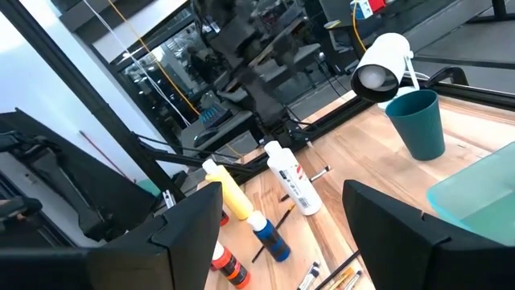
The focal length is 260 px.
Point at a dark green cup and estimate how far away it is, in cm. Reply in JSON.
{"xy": [415, 129], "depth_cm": 42.9}
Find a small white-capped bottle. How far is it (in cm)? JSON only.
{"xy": [285, 166], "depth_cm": 46.5}
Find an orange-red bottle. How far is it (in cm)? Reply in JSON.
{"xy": [224, 262], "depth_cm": 43.1}
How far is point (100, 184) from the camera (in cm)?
271.5
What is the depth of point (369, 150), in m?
0.579
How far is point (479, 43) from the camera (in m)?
2.497
